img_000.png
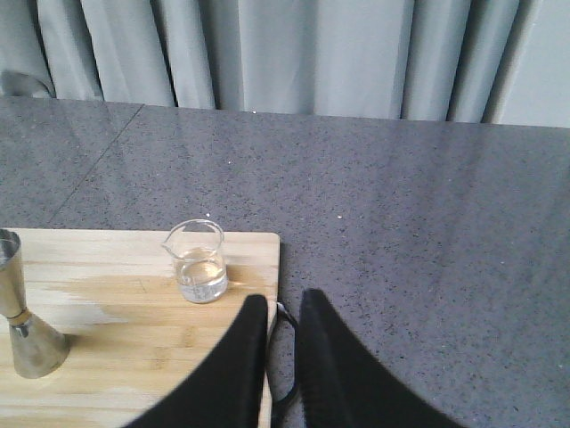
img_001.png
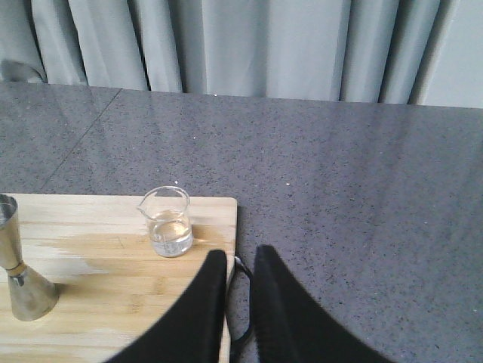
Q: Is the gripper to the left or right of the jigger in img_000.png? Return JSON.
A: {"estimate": "right"}
